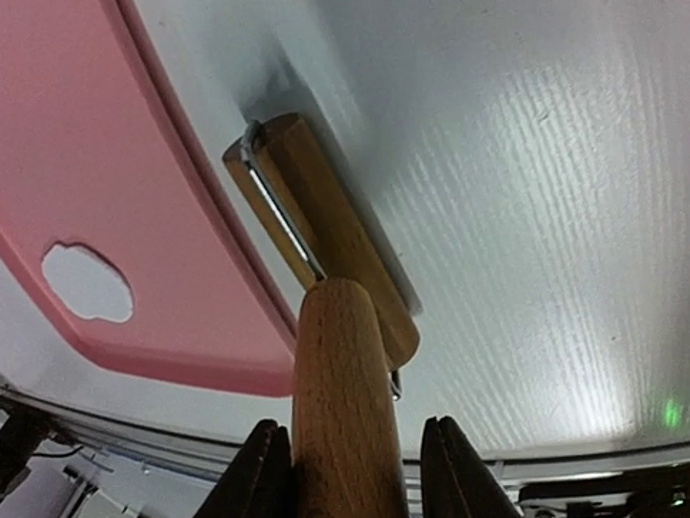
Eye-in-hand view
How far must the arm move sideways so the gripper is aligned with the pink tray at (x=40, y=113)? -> 15.7cm to the left
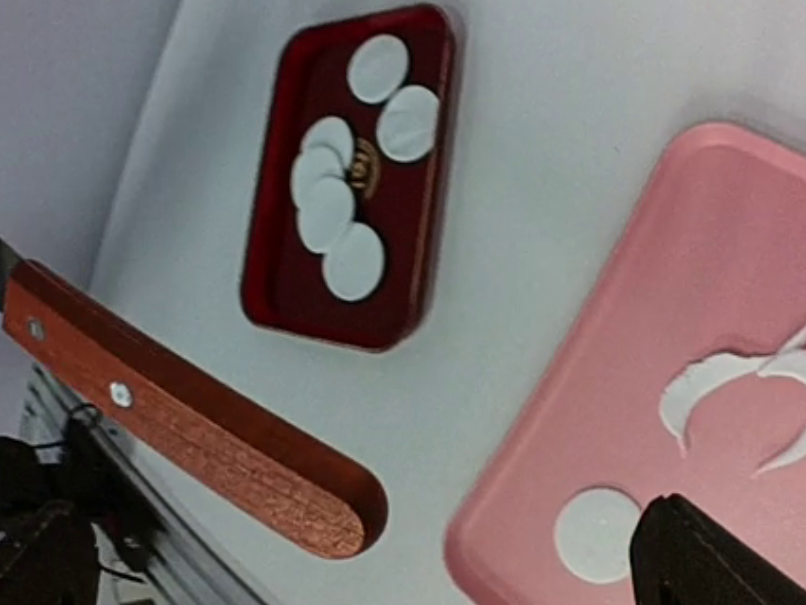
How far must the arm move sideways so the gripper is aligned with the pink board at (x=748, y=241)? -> 19.1cm to the right
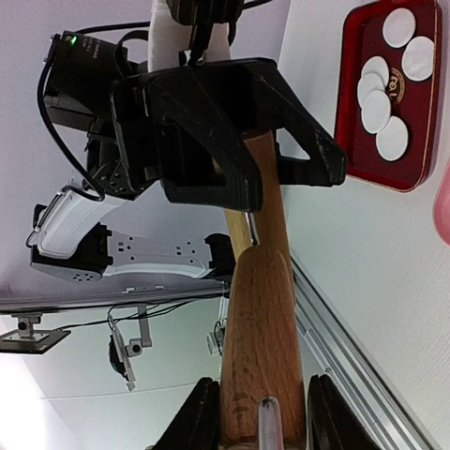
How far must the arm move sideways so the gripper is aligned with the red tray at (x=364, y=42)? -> 13.2cm to the right
